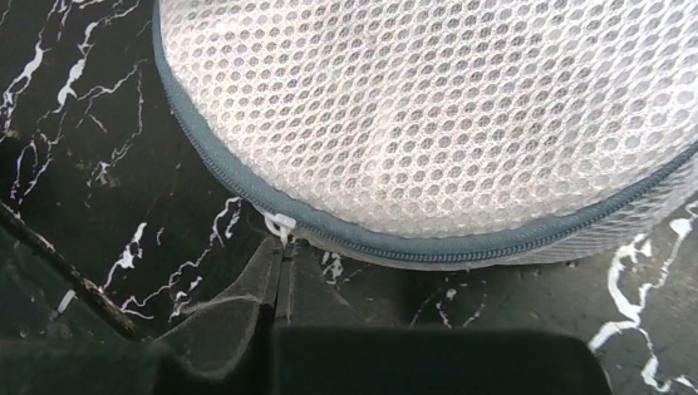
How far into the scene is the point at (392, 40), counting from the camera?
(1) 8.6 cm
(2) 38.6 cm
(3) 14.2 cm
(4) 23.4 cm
3

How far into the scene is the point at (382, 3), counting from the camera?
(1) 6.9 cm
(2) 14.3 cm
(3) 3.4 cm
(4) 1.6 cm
2

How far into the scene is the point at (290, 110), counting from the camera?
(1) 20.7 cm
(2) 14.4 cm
2

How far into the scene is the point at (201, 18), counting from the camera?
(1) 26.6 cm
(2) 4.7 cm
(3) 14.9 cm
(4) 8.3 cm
3

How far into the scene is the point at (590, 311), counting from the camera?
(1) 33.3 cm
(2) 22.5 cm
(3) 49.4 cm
2

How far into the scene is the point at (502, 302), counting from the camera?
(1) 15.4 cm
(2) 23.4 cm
2

